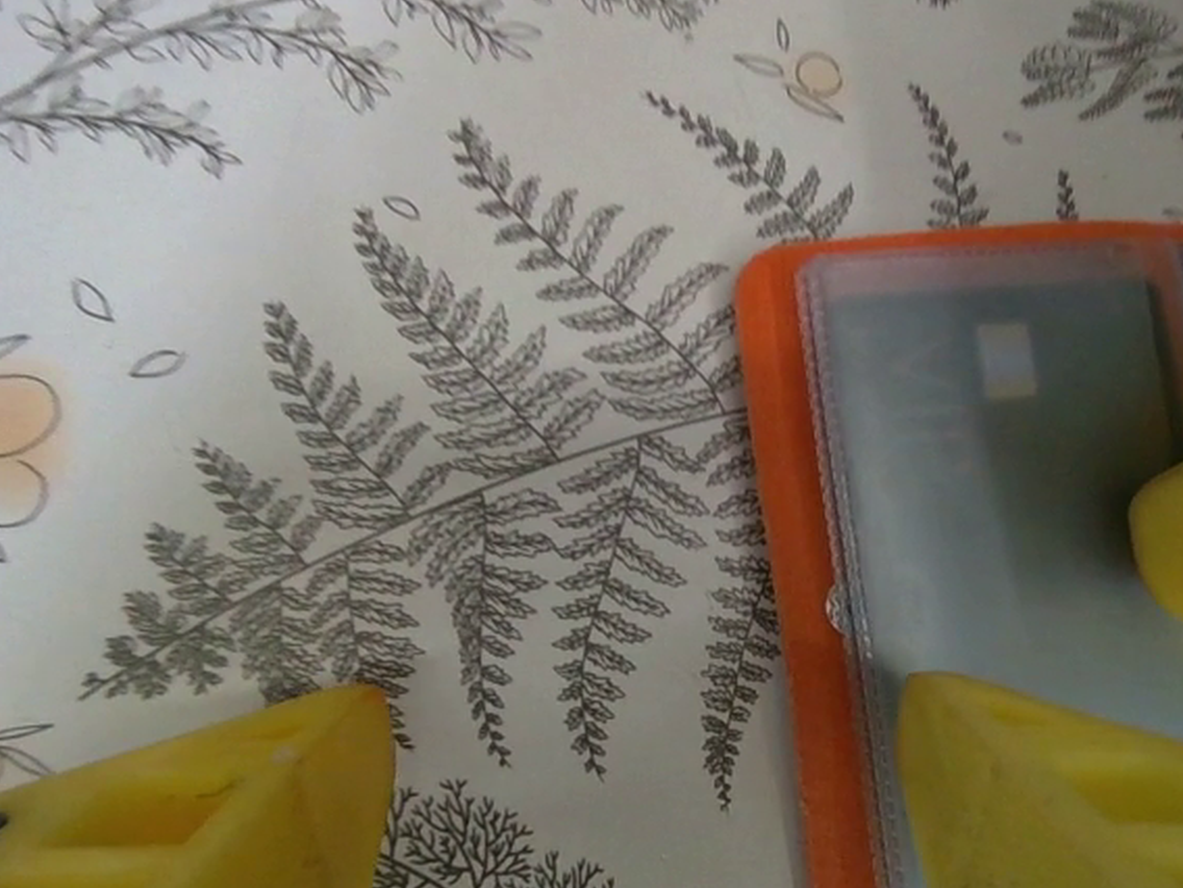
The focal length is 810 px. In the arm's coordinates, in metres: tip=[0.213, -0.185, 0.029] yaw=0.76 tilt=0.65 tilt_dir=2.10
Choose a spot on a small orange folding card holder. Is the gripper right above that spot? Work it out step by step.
Small orange folding card holder: pixel (957, 526)
Where the gripper would land: (623, 697)
Error right in the image: about 0.045 m
Error up in the image: about 0.022 m
Image right, in the arm's axes = (cos(yaw), sin(yaw)) = (cos(0.76), sin(0.76)) = (0.725, 0.689)
Image up, in the arm's axes = (-sin(yaw), cos(yaw)) = (-0.689, 0.725)
Move = error right * image right + error up * image up = 0.045 * (0.725, 0.689) + 0.022 * (-0.689, 0.725) = (0.017, 0.047) m
New position = tip + move = (0.213, -0.185) + (0.017, 0.047) = (0.230, -0.138) m
Distance to move = sqrt(0.017^2 + 0.047^2) = 0.050 m
Lined up (within 0.02 m)? 0.050 >= 0.02, so no
